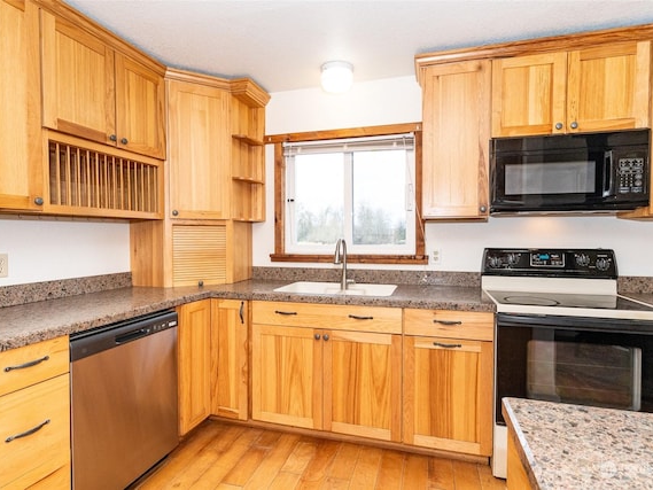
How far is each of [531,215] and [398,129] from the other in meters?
1.02

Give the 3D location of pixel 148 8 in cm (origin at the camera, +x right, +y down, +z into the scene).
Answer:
(-86, -115, 188)

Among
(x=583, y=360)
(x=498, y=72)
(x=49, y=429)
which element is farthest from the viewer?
(x=498, y=72)

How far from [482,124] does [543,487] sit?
6.69 feet

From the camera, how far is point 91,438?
5.29 ft

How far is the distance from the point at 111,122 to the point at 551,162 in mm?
2366

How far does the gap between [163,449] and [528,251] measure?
2350mm

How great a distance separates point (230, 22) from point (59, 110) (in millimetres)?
937

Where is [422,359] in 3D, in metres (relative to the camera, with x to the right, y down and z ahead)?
(0.51, 0.61, 2.11)

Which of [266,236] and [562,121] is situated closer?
[562,121]

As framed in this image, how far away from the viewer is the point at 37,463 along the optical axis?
1.40m

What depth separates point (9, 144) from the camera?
5.17 feet

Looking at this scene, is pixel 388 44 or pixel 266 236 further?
pixel 266 236

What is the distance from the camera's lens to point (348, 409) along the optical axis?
223 centimetres

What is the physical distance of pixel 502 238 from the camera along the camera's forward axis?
2.52 meters

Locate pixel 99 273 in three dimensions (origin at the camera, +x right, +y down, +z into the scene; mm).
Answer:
(-1414, 178, 2402)

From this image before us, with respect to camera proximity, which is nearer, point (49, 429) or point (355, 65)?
point (49, 429)

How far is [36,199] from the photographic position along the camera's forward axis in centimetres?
168

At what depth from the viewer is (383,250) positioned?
9.21 feet

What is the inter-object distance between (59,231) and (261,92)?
159 centimetres

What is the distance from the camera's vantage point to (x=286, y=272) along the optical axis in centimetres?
295

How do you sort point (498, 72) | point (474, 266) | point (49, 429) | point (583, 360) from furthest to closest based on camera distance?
point (474, 266) → point (498, 72) → point (583, 360) → point (49, 429)

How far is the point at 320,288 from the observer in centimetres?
283
